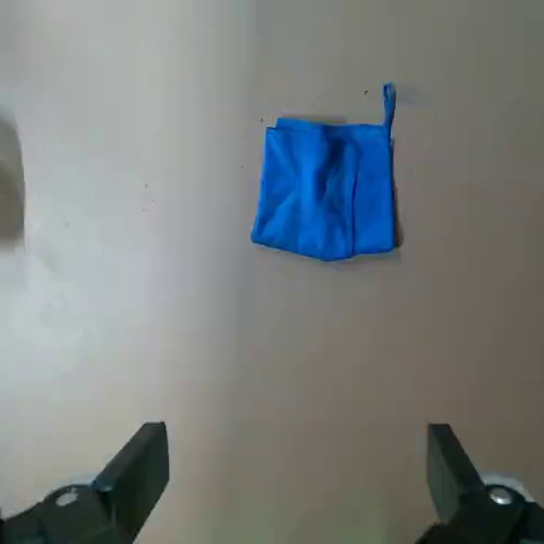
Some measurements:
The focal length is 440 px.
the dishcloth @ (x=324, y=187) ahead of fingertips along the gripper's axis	14 inches.
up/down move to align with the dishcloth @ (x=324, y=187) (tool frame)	Up: 4 inches.
